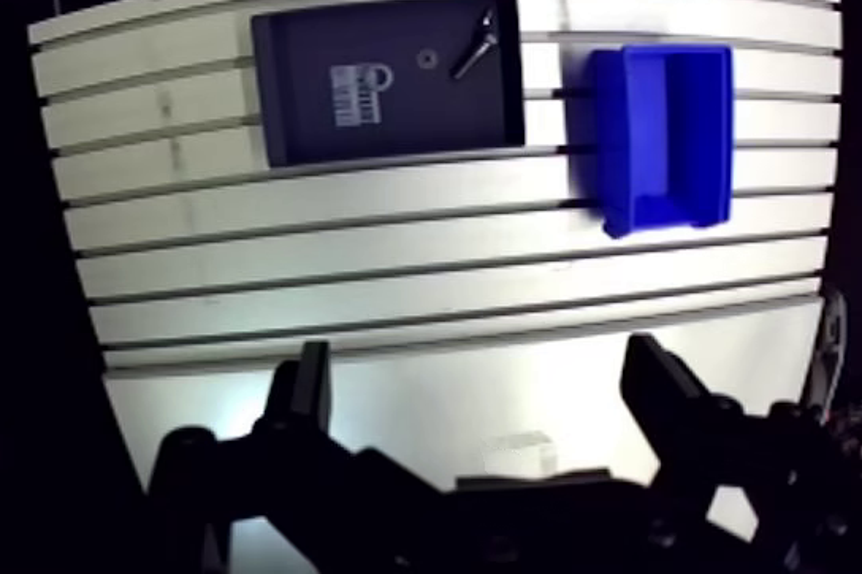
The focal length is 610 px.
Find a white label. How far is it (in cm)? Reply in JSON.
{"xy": [358, 94], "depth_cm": 48.0}
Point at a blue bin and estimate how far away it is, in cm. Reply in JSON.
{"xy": [663, 111], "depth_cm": 49.2}
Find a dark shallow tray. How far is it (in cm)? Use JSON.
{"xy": [314, 51], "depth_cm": 46.6}
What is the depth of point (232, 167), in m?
0.51
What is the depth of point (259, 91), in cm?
45.3
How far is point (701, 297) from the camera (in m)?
0.57
